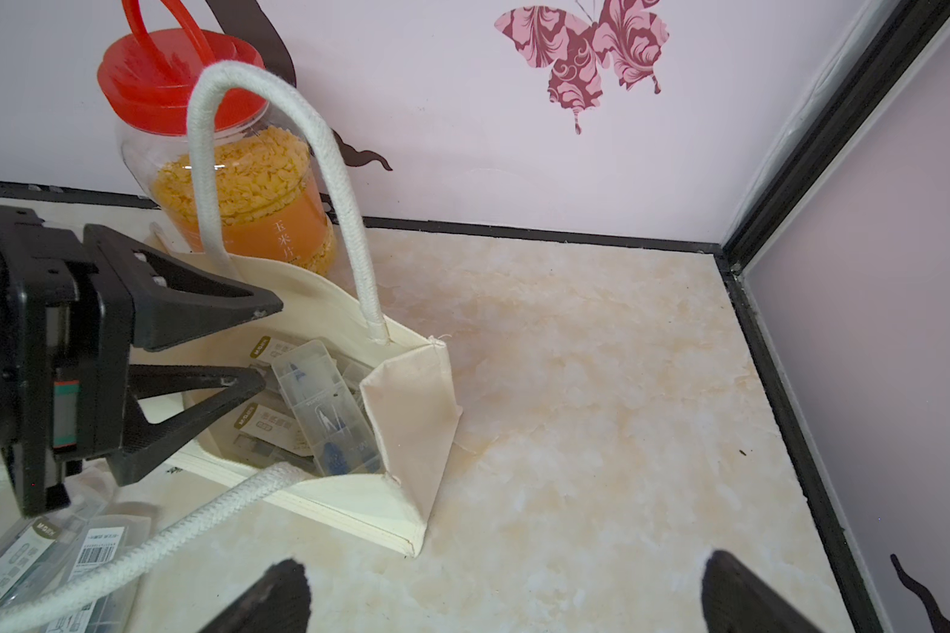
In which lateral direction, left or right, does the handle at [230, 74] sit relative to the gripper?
Left
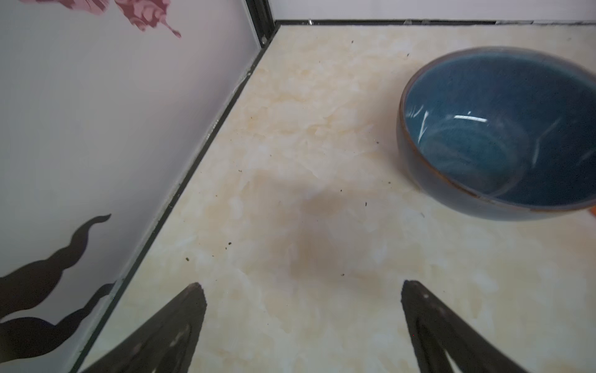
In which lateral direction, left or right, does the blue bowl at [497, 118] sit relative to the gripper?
Right
